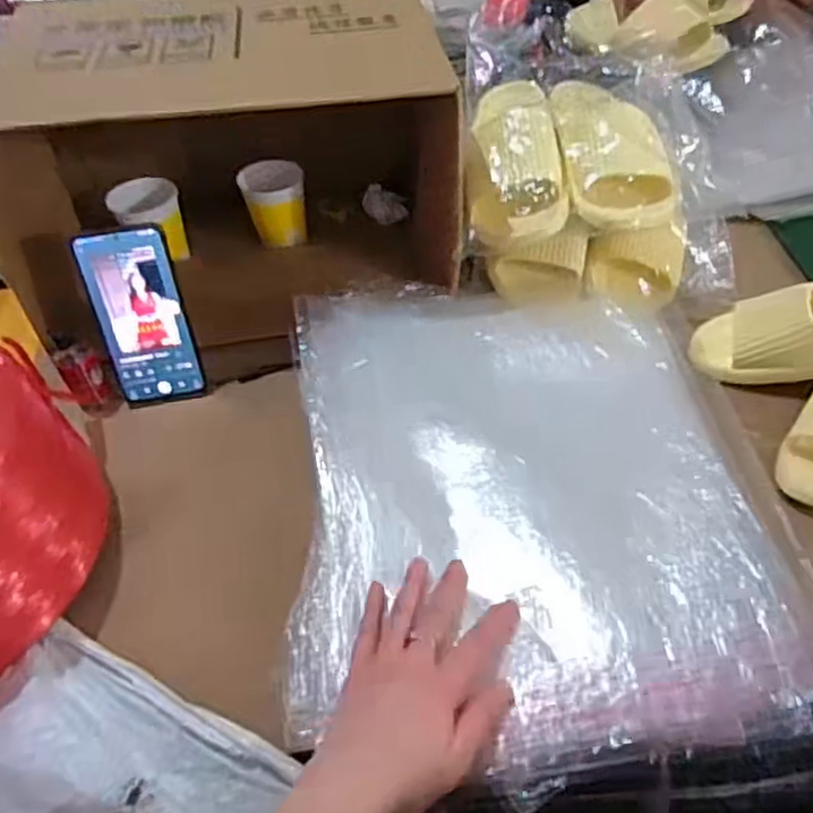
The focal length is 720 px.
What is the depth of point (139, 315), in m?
0.626
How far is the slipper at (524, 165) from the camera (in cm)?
73.0
